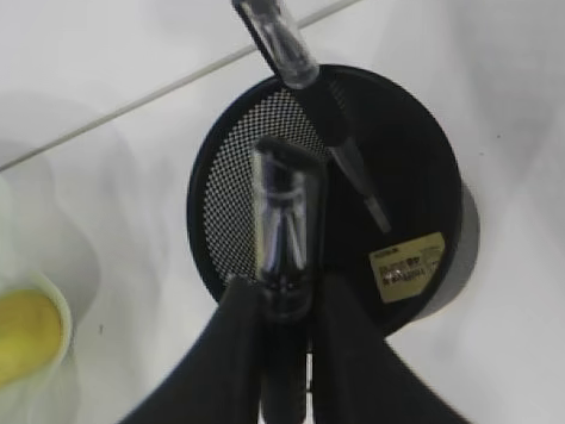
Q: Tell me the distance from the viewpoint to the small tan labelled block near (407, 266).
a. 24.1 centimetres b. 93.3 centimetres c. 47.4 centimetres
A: a
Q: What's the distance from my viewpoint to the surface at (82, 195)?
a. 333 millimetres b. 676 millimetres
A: a
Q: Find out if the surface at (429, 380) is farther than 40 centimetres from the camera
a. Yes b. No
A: b
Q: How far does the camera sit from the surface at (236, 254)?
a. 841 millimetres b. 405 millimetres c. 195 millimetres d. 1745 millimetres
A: c
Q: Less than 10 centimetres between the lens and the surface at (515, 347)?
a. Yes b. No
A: b
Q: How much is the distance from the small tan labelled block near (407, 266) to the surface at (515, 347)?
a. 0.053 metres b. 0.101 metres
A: a
